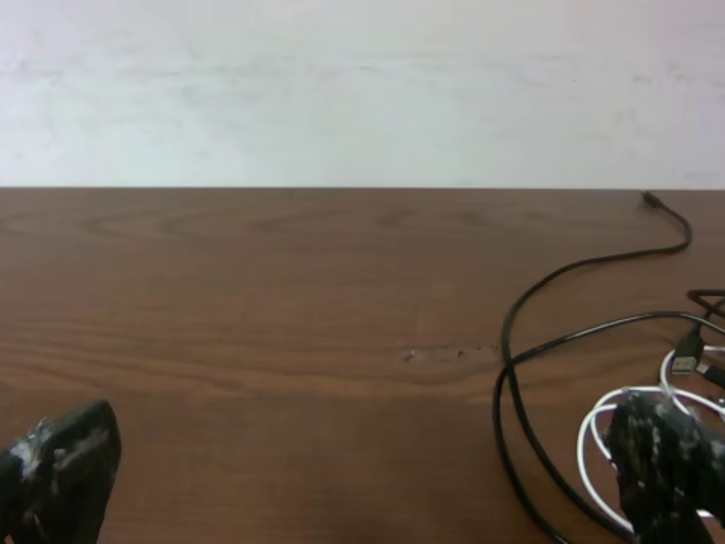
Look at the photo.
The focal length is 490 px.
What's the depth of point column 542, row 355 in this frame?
0.355 meters.

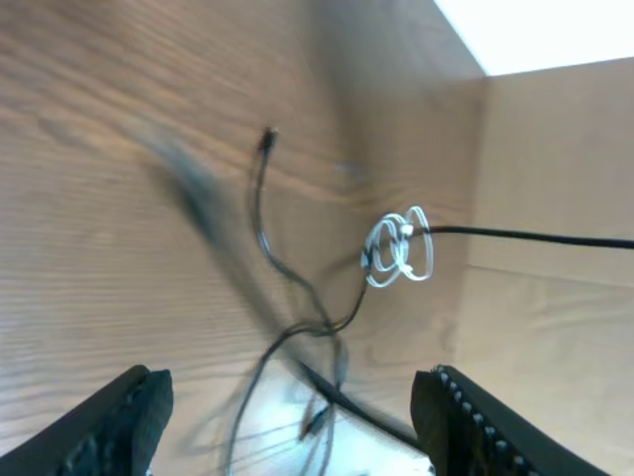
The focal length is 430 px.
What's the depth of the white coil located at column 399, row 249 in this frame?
0.652 meters.

